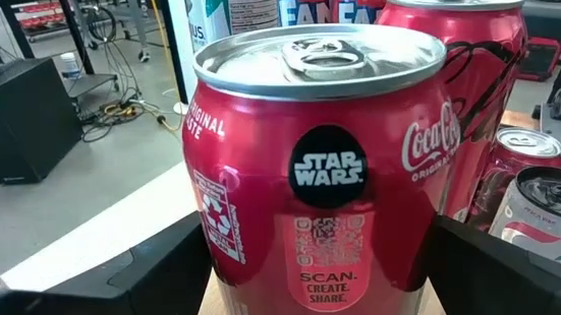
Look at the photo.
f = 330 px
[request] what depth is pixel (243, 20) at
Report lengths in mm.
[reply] 192mm.
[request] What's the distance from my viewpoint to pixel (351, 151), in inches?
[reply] 2.3in.
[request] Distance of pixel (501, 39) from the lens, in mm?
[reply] 122mm.
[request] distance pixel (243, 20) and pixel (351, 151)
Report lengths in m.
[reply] 0.159m.
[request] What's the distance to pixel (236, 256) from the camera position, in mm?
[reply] 73mm.
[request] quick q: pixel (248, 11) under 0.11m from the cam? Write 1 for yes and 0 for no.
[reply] 0
